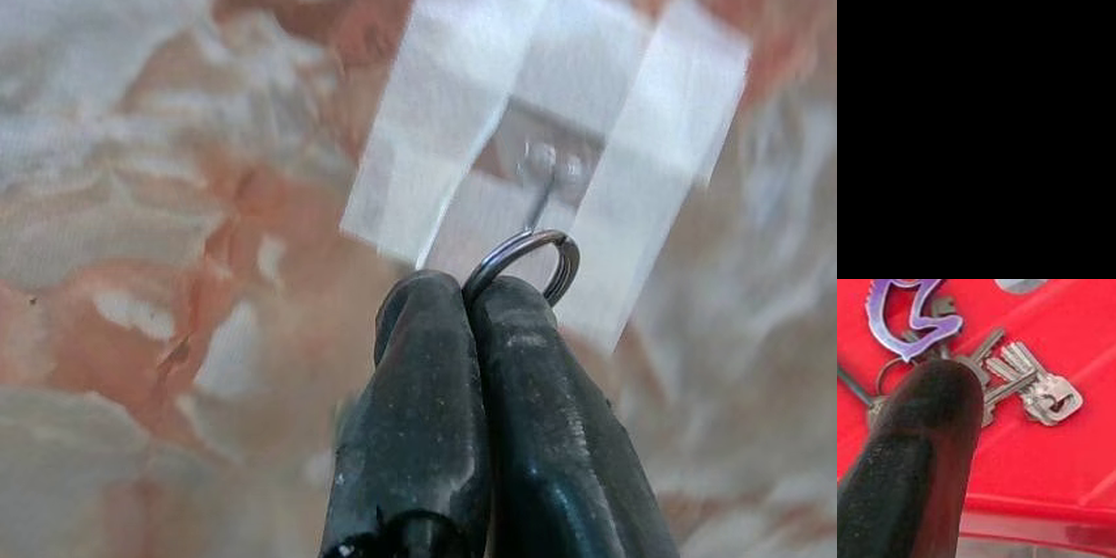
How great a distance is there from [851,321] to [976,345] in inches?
2.64

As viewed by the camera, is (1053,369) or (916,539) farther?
(1053,369)

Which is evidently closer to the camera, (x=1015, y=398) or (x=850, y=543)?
(x=850, y=543)

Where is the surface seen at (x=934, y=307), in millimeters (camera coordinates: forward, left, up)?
(297, 22, 58)

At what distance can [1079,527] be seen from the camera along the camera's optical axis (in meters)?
0.259

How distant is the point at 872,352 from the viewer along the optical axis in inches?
11.48

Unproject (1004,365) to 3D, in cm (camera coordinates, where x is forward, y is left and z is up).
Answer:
(27.9, -1.4, 2.6)

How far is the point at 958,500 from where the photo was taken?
9.1 centimetres

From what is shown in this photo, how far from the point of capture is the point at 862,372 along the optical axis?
287mm

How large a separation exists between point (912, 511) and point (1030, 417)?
209 mm

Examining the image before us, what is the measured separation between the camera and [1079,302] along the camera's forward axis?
0.296 m

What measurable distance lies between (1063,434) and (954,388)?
0.179 meters

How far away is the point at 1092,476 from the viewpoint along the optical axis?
0.850 ft

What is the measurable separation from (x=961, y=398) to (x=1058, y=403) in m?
0.180

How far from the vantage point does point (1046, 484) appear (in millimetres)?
259

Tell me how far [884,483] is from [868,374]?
22.6cm

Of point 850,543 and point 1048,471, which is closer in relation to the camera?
point 850,543

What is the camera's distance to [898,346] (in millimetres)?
283

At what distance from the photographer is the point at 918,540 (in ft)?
0.210

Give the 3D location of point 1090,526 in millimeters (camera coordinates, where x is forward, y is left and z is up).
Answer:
(257, -52, -50)
